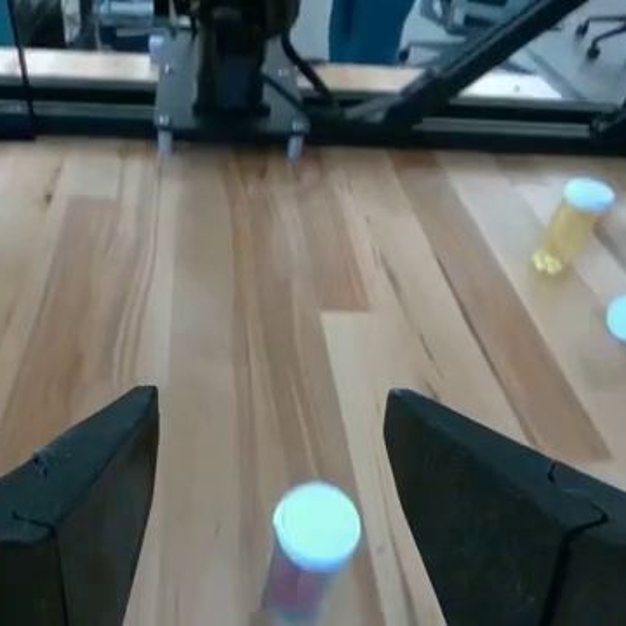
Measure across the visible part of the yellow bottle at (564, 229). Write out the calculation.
True size ≈ 6.7 cm
Edges: (537, 271), (599, 179)
Apparent size = √((599 - 537)² + (271 - 179)²) = 111 px
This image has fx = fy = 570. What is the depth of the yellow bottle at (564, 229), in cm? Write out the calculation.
Distance from the camera = focal length · true size / apparent size = 570 · 6.7 / 111 = 34.4 cm
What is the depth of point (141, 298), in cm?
33.3
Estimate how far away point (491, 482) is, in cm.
7.2
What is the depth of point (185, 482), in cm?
25.0
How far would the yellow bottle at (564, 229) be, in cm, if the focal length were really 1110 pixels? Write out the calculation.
Distance from the camera = focal length · true size / apparent size = 1110 · 6.7 / 111 = 67.0 cm
